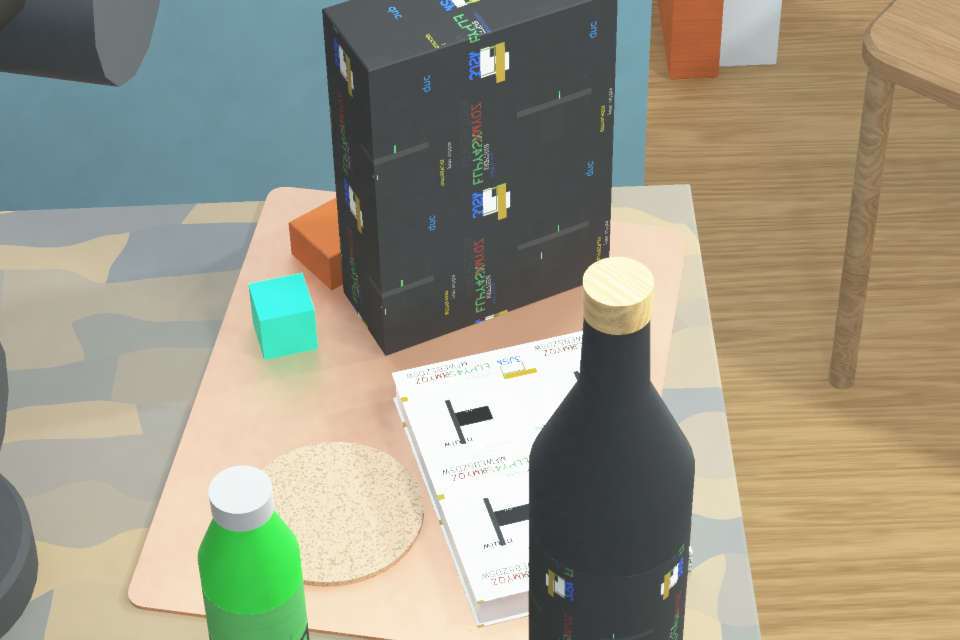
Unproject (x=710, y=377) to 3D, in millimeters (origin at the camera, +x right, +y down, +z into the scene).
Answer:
(134, 33, 1397)

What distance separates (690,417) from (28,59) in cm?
44.3

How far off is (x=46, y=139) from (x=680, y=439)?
3.073 feet

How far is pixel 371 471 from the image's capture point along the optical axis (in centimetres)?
134.0

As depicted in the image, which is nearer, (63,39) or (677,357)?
(63,39)

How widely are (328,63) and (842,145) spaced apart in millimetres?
1632

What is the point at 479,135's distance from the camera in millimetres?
1326

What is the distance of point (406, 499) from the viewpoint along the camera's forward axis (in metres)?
1.325

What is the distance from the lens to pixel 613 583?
110.0 cm

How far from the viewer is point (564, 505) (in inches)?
42.37

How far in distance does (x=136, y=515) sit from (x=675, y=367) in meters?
0.323

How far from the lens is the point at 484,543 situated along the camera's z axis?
50.37 inches

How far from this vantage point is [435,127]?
1.307m

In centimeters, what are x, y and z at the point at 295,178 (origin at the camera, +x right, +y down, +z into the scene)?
(-14.8, -11.4, 193.3)

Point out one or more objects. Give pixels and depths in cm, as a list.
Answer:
- coaster (346, 510): 132.0 cm
- bottle (611, 482): 106.4 cm

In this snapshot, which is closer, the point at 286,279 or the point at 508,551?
the point at 508,551

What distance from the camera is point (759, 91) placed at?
2.939 metres

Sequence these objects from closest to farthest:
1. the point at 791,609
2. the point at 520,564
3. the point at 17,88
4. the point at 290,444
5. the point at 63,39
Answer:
the point at 63,39, the point at 520,564, the point at 290,444, the point at 17,88, the point at 791,609
